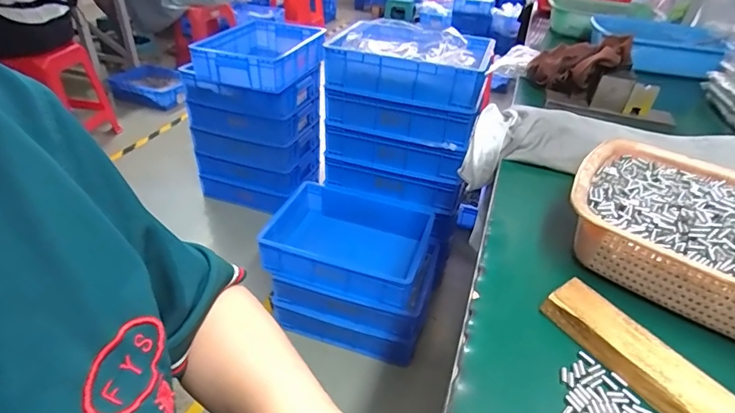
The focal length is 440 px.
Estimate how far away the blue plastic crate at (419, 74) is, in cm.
120.7
